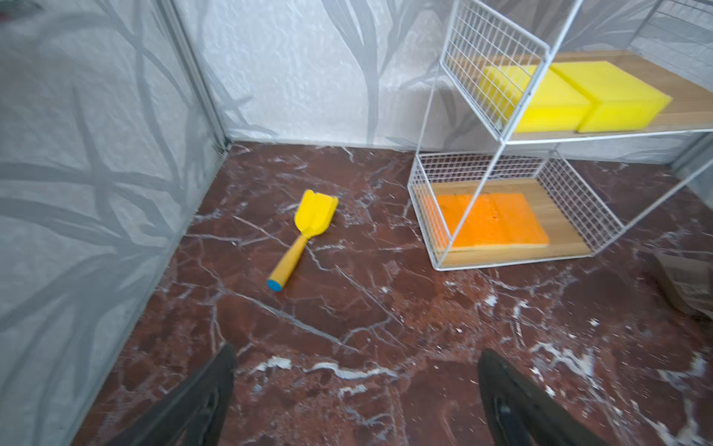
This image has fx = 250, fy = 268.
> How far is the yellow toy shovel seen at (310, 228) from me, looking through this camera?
Maybe 47.1cm.
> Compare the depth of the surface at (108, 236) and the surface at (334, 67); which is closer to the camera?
The surface at (108, 236).
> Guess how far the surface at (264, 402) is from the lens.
About 31.9cm.
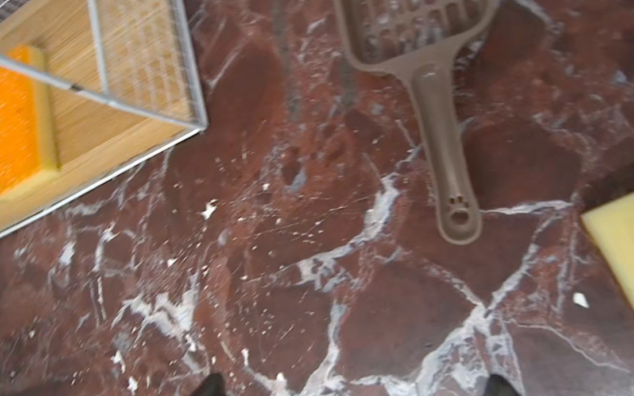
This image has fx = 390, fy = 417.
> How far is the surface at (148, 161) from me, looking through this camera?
Maybe 32.9cm.
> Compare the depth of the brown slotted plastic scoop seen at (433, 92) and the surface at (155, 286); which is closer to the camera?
The brown slotted plastic scoop seen at (433, 92).
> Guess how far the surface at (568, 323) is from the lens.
About 19.2cm.
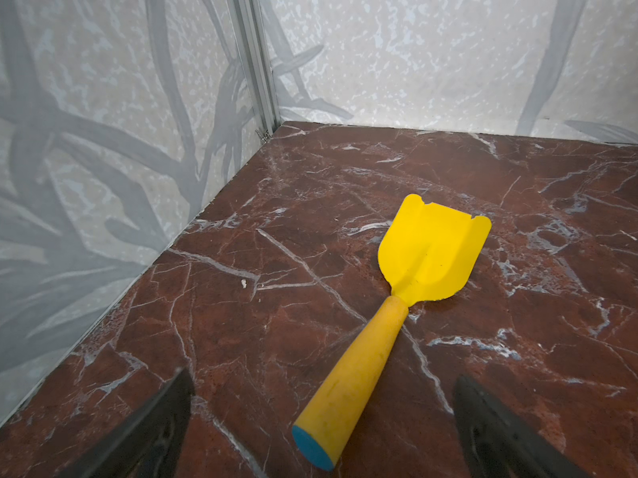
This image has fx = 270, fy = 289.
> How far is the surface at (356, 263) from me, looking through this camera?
Maybe 23.2cm.
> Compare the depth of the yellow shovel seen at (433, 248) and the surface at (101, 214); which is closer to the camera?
The yellow shovel seen at (433, 248).
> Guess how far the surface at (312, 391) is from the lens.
About 16.9cm.
